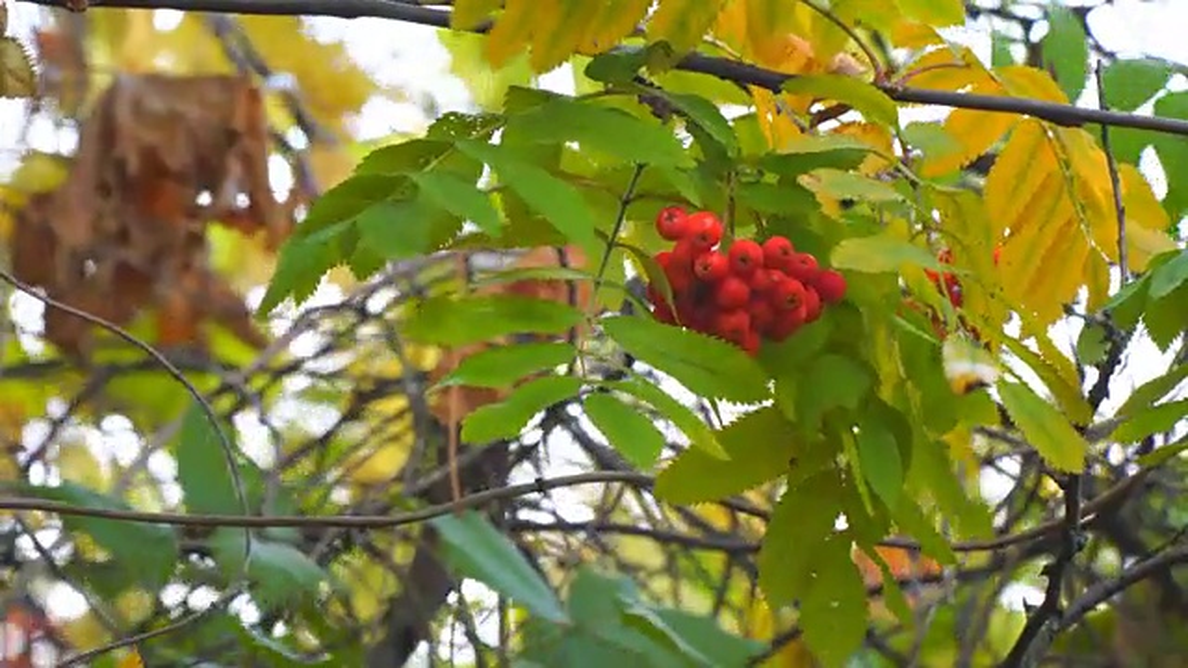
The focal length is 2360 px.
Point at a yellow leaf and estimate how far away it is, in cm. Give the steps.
Location: (1018, 175)
Opposite edges: (995, 236), (1040, 123)
Size in the image = √((1040 - 995)² + (236 - 123)²) = 122 px
True size ≈ 4.0 cm
Distance from the camera = focal length · true size / size in the image = 2360 · 4.0 / 122 = 77.4 cm
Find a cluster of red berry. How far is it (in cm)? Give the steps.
Location: (737, 282)
Opposite edges: (656, 260), (838, 301)
Size in the image = √((838 - 656)² + (301 - 260)²) = 187 px
True size ≈ 5.3 cm
Distance from the camera = focal length · true size / size in the image = 2360 · 5.3 / 187 = 66.9 cm
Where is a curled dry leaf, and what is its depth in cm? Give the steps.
Location: (151, 208)
Opposite edges: (58, 346), (244, 78)
Size in the image = √((244 - 58)² + (346 - 78)²) = 326 px
True size ≈ 13.9 cm
Distance from the camera = focal length · true size / size in the image = 2360 · 13.9 / 326 = 100.6 cm
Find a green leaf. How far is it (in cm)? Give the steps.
Location: (487, 318)
Opposite edges: (405, 323), (581, 312)
Size in the image = √((581 - 405)² + (323 - 312)²) = 176 px
True size ≈ 4.9 cm
Distance from the camera = focal length · true size / size in the image = 2360 · 4.9 / 176 = 65.7 cm
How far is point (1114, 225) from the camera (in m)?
0.783
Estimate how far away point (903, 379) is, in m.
0.687
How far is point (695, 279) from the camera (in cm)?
67.3
